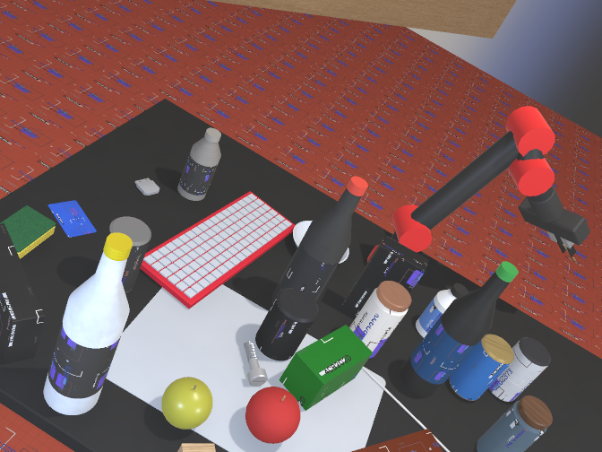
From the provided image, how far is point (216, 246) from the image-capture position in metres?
1.279

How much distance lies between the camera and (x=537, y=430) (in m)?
1.092

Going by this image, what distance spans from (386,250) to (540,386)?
468 millimetres

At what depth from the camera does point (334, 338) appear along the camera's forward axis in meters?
1.134

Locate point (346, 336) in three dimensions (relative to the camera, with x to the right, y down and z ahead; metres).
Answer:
(0.076, 0.187, 1.149)

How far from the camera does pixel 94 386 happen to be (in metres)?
0.909

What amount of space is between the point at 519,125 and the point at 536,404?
49.3 cm

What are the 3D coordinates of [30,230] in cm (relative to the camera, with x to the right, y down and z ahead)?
(-44.5, 0.7, 111.8)

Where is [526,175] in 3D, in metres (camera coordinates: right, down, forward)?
(0.410, -0.092, 1.236)

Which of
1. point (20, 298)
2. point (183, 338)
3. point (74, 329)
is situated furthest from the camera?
point (183, 338)

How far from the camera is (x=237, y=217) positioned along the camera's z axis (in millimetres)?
1369

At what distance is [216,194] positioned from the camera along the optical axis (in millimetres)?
1428

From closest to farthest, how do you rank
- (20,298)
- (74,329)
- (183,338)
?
(74,329), (20,298), (183,338)

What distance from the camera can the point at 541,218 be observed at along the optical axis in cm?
135.5

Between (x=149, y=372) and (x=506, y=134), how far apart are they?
0.767 meters

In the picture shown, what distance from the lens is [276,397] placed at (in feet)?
3.266

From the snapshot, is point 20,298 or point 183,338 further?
point 183,338

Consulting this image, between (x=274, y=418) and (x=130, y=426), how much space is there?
0.204 metres

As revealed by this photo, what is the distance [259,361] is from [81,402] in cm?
31.4

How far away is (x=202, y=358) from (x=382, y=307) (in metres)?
0.314

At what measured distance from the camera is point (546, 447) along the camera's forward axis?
1.252 meters
